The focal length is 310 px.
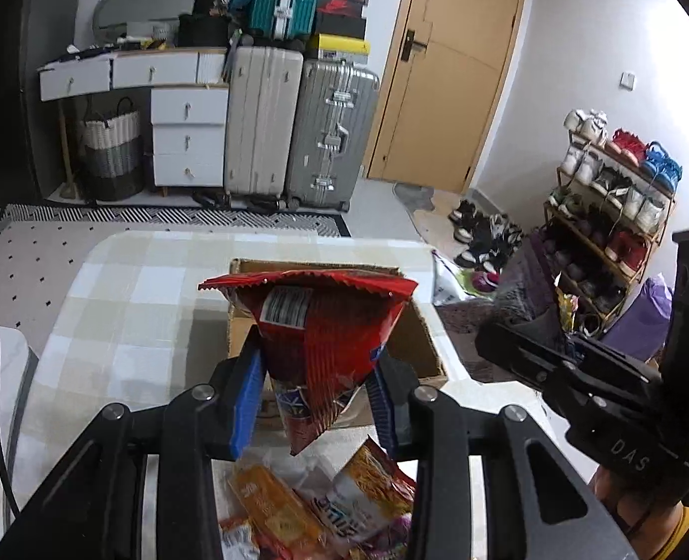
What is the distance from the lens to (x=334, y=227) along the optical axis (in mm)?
1860

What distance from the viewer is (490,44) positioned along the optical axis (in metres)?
1.919

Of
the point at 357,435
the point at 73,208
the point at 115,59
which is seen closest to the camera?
the point at 357,435

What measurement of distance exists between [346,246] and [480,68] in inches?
101.75

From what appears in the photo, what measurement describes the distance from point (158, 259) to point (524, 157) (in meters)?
2.924

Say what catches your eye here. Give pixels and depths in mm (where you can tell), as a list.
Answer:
- red snack bag [319,337]: 98 mm
- worktop [134,322]: 424 mm
- desk [124,292]: 459 mm
- open cardboard box [418,342]
- shoe rack [616,216]

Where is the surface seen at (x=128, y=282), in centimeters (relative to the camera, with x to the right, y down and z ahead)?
(-40.8, 1.3, 47.6)

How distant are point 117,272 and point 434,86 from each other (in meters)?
2.624

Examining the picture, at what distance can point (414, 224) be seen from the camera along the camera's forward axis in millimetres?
2139

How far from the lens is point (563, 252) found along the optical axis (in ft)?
5.743

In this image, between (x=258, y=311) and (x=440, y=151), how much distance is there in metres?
2.920

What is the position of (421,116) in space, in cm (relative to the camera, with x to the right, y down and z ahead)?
(68.9, -138.6, 230.1)

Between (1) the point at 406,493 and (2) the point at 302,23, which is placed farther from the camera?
(2) the point at 302,23

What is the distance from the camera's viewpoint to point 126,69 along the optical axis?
0.996 meters

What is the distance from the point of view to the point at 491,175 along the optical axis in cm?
279.1

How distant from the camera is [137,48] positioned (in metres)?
1.075

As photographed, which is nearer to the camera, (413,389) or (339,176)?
(413,389)

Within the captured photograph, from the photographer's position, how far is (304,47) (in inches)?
52.70
